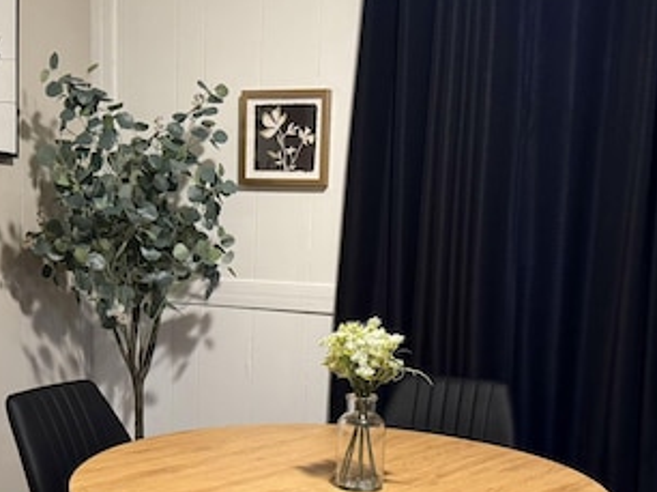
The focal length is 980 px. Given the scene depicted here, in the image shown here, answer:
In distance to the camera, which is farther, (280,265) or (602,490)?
(280,265)

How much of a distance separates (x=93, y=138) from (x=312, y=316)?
0.92 metres

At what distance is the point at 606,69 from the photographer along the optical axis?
2.88 metres

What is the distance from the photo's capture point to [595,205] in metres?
2.88

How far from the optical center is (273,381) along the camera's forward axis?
332cm

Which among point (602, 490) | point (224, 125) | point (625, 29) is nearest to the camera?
point (602, 490)

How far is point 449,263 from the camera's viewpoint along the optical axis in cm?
301

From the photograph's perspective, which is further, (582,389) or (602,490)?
(582,389)

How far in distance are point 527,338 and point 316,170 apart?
0.88 meters

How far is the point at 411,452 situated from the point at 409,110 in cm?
117

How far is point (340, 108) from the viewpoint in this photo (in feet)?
10.6

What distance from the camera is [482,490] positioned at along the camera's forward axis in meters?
2.00

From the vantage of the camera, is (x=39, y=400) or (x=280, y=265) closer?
(x=39, y=400)

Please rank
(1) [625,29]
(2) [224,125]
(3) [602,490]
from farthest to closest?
(2) [224,125] > (1) [625,29] > (3) [602,490]

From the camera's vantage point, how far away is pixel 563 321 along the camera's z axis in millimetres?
2933

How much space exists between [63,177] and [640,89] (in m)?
1.72

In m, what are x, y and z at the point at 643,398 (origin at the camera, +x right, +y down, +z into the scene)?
(0.91, 0.44, 2.82)

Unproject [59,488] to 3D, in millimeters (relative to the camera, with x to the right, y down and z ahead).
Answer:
(-635, 570, 2234)

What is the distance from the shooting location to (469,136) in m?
2.99

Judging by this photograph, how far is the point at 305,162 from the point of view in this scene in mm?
3274

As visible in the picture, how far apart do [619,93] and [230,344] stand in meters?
1.49

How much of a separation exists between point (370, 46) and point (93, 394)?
139 cm

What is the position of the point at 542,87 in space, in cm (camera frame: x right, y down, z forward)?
(63, -46, 296)
